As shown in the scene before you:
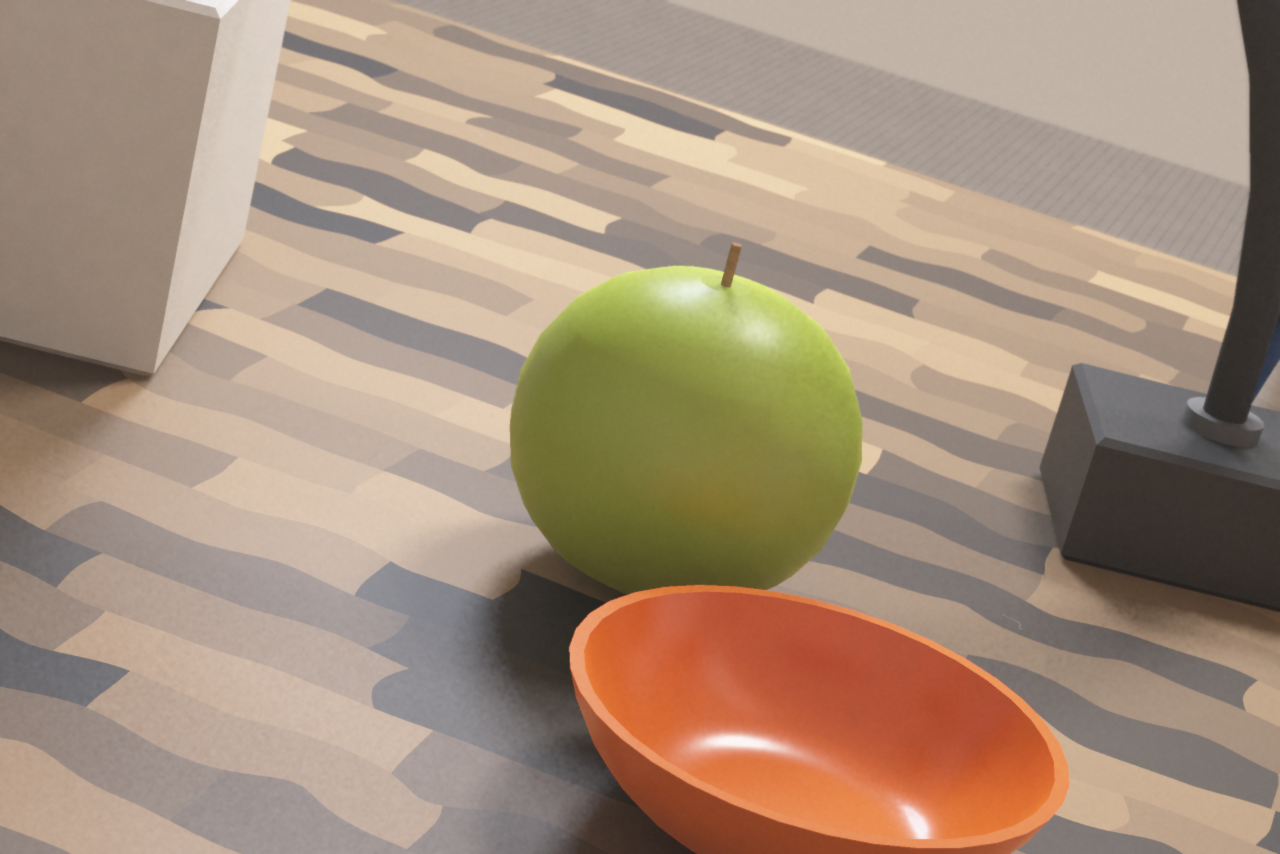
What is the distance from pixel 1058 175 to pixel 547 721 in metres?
4.46

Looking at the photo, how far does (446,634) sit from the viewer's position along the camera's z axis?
0.59 meters

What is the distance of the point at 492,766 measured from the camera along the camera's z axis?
542mm

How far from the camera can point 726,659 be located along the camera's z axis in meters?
0.58

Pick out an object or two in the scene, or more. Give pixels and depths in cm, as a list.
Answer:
- bowl (807, 728): 57.5 cm

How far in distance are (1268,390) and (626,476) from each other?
0.33 m

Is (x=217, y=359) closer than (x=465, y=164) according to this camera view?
Yes

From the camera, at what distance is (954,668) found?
0.57 metres

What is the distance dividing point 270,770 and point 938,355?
39.3 centimetres

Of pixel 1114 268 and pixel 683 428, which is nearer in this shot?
pixel 683 428

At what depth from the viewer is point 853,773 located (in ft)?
1.86

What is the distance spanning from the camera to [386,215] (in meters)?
0.86

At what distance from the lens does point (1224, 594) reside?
72.2cm

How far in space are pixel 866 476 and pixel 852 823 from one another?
0.21 m

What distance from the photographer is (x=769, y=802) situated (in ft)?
1.80

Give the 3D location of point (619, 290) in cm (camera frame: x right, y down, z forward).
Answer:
(-0.5, -3.2, 61.5)

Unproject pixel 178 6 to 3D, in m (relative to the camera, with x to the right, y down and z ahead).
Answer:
(-0.113, -0.103, 0.651)
